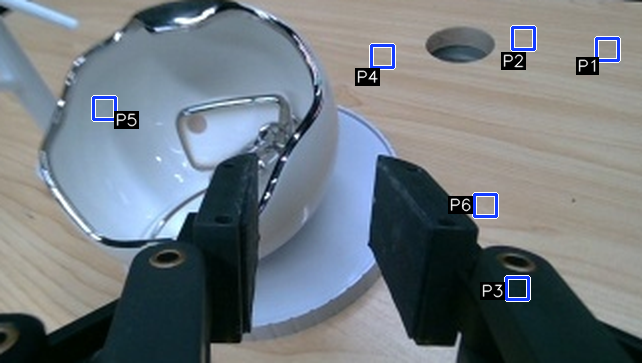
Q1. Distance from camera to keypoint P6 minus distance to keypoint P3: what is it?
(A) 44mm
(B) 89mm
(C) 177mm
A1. C

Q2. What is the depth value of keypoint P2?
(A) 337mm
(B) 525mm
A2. A

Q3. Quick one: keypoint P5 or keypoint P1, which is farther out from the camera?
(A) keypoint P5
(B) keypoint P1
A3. B

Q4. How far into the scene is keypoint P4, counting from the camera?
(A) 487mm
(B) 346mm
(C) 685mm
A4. B

